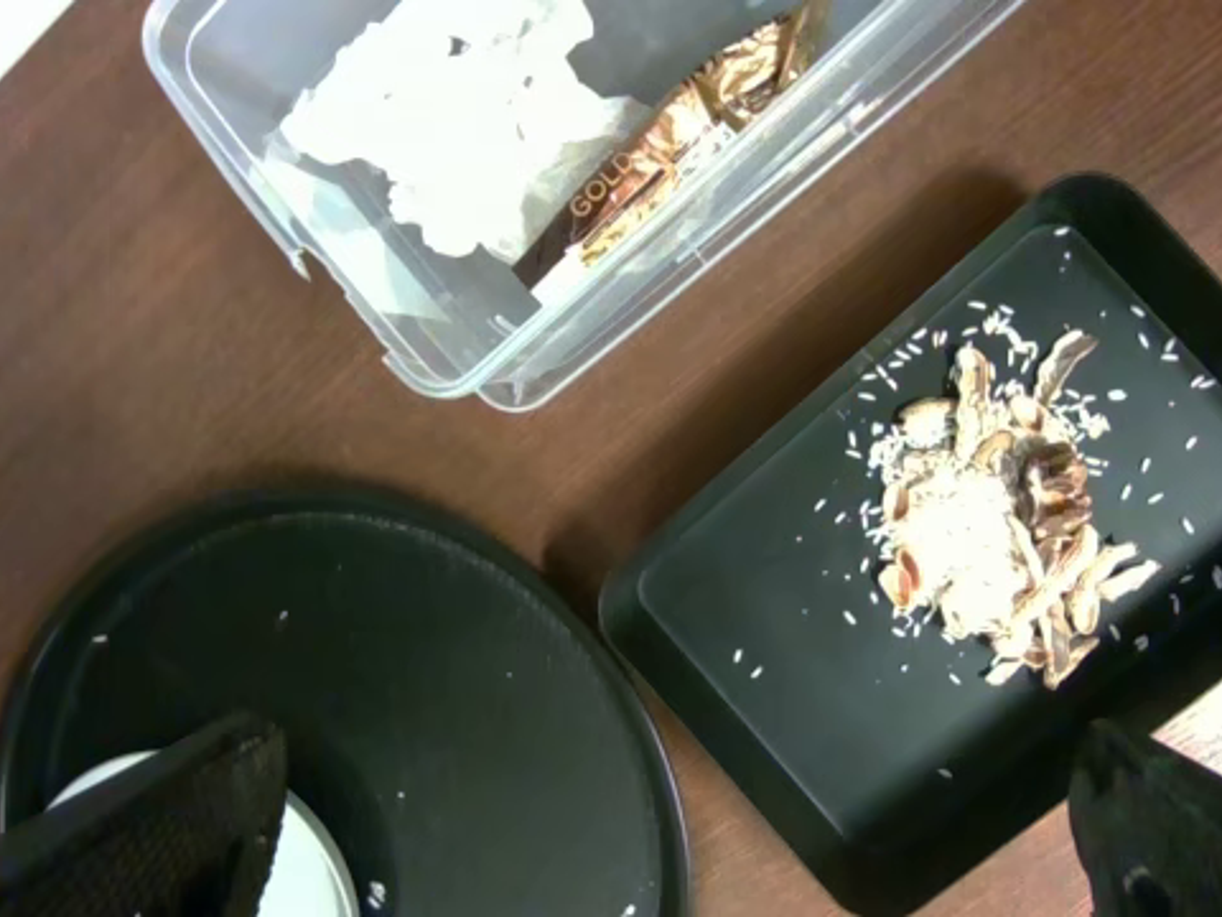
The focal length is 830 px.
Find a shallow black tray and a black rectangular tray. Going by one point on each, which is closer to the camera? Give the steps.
Shallow black tray: at (327, 610), depth ≈ 40.5 cm
Black rectangular tray: at (897, 762), depth ≈ 36.8 cm
Compare the depths: 36.8 < 40.5
Closer: black rectangular tray
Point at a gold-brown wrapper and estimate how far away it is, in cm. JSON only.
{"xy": [739, 80], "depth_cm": 33.7}
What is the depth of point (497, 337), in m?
0.359
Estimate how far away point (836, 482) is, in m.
0.367
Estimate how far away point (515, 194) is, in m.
0.356
